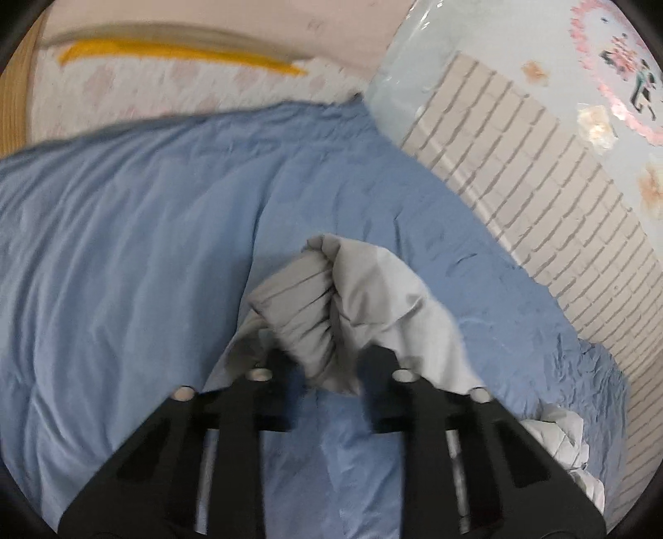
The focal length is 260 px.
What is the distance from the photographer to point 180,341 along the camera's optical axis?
0.190m

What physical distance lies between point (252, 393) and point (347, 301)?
0.176 feet

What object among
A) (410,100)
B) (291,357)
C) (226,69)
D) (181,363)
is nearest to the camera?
(291,357)

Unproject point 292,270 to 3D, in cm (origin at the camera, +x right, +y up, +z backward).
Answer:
(-1.9, -0.1, -11.8)

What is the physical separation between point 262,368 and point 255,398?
1.6 centimetres

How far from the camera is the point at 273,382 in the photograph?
7.5cm

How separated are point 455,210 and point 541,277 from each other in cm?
52.6

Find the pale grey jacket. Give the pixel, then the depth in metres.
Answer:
(332,299), 0.112 metres

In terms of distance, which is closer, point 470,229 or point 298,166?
point 298,166

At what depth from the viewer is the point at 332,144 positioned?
726 mm

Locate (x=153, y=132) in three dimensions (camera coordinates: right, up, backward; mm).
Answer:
(-373, 281, -380)

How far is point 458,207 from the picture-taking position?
851 millimetres

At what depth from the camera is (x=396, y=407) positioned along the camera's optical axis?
0.067 meters

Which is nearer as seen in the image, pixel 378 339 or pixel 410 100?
pixel 378 339

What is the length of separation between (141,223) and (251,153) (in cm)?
30.7

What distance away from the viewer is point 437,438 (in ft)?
0.163

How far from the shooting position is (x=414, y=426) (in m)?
0.055

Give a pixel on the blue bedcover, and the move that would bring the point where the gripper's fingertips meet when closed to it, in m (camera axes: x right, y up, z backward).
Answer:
(124, 232), offset (-0.252, 0.077, -0.102)

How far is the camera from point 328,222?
420 mm
